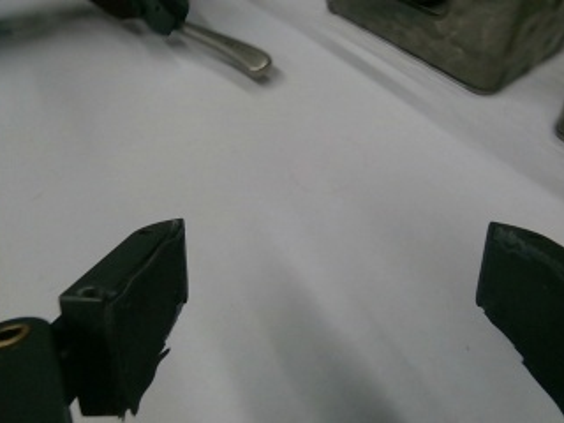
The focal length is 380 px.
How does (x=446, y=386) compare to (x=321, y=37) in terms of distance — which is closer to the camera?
(x=446, y=386)

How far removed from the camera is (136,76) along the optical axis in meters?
0.272

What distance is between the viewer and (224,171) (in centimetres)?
20.2

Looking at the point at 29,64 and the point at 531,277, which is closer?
the point at 531,277

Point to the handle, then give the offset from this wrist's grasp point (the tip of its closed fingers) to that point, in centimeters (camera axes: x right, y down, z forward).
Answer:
[230, 50], offset (-4.6, -11.4, 13.8)

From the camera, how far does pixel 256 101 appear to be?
0.231 metres

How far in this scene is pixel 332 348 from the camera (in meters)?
0.140

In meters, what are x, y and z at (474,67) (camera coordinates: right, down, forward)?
(0.099, -0.074, 0.193)

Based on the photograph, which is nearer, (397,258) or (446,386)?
(446,386)

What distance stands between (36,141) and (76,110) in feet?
0.108

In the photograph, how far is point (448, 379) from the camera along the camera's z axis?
12.6cm

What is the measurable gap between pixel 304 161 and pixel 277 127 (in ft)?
0.102

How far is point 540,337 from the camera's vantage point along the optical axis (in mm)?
73

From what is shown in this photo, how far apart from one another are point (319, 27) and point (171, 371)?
0.771 feet

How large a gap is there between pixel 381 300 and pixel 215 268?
72mm

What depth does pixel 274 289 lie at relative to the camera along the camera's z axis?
0.158m

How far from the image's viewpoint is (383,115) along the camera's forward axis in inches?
8.04

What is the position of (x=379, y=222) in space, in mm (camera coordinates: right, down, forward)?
(43, 5, 166)
